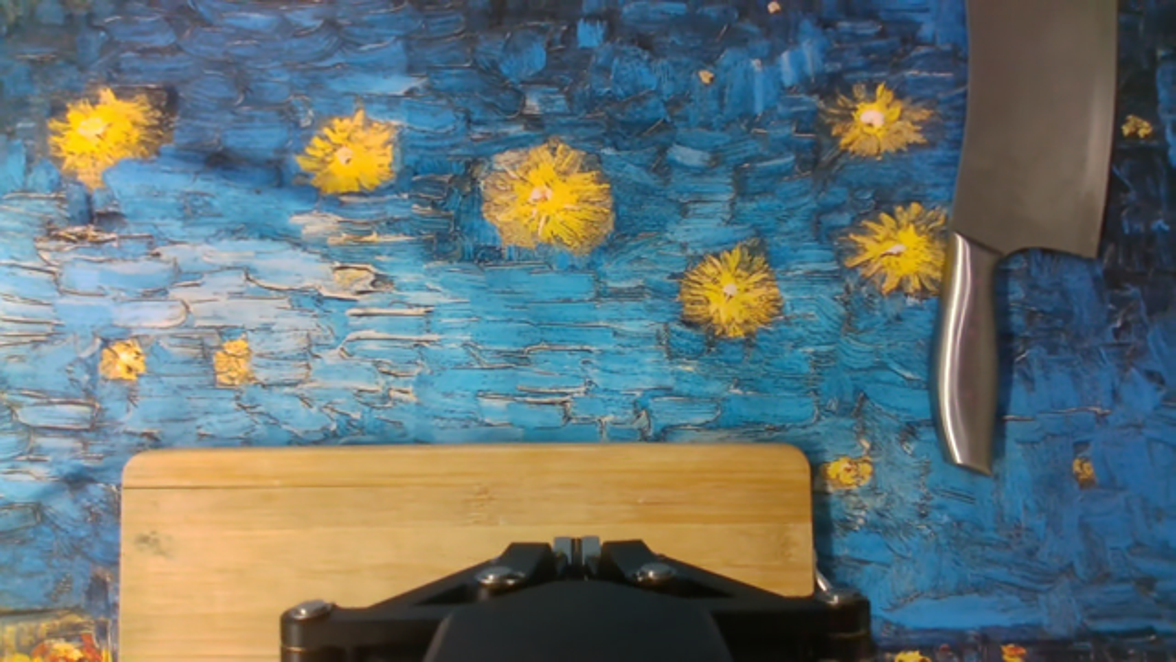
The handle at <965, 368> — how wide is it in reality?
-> 3.0 cm
